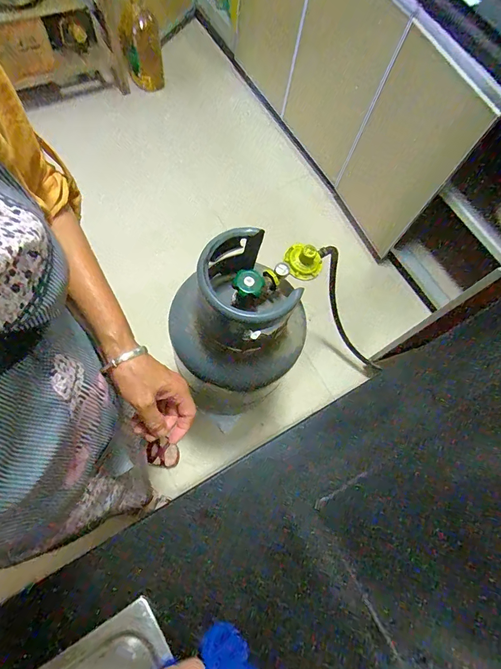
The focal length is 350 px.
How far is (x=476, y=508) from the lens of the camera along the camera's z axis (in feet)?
1.466

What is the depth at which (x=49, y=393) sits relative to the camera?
0.270 meters

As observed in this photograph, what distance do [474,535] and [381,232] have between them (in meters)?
1.089

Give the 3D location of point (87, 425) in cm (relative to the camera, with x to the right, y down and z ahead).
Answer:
(-14.8, 8.3, 32.3)

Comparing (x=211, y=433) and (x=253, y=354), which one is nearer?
(x=253, y=354)

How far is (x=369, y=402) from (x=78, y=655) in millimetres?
443

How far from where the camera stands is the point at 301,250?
27.28 inches

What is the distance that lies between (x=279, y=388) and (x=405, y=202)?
72.2 cm

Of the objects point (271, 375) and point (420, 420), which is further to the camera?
point (271, 375)

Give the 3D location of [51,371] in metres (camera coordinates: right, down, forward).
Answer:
(-0.154, 0.029, 0.274)

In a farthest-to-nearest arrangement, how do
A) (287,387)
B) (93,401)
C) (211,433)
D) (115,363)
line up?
(287,387), (211,433), (115,363), (93,401)

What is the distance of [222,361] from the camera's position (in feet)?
2.435

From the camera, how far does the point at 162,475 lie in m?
1.096

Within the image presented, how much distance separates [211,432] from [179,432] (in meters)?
0.730

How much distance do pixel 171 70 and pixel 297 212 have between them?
0.970 metres

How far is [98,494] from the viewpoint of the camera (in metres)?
0.424

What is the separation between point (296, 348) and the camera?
0.790 meters

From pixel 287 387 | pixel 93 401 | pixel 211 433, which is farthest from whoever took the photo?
pixel 287 387

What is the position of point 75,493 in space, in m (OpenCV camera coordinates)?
(-0.173, 0.157, 0.350)

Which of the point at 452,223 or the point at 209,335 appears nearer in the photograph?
the point at 209,335

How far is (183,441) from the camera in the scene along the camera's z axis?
111.5 centimetres

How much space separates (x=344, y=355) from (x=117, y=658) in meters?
1.083

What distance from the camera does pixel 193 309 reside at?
73.1 centimetres
